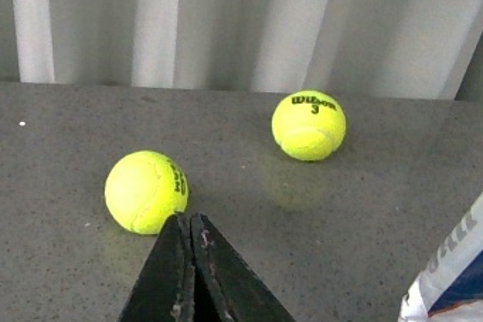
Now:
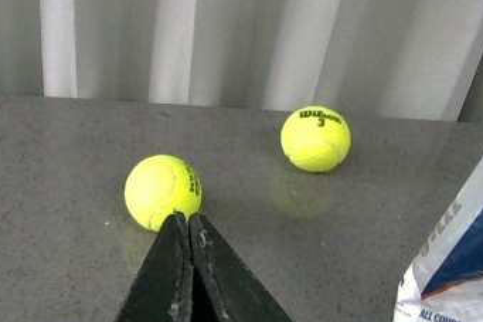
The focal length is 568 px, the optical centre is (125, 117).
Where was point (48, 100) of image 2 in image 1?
[24, 86]
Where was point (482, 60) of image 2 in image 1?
[481, 36]
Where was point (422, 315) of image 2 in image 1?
out of view
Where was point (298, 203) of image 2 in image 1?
[290, 196]
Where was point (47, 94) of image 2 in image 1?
[23, 79]
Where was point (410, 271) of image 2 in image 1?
[415, 286]
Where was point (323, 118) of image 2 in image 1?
[317, 104]
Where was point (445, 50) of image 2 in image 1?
[444, 27]
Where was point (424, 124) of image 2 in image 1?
[420, 104]
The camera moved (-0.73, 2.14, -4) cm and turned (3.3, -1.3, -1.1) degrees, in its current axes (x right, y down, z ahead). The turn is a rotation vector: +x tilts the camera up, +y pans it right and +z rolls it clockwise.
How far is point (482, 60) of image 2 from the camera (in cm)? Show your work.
In image 1: (481, 36)
Lens distortion: small
Without the rotation = (481, 36) rotated by (-3.3, 1.3, 1.1) degrees = (498, 75)
Shift in x = 498 - 482 = 16 px
Pixels from centre = 498 - 125 = 373 px
Depth = (focal length × move right - pixels from centre × move ahead) / shift = (568 × (-0.73) - 373 × (-4)) / 16 = (-414.64 - (-1492)) / 16 = 1077.36 / 16 = 67.3 cm
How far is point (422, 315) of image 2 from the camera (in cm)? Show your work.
In image 1: out of view, so can't triangulate
Depth by eye ≈ 34.7 cm
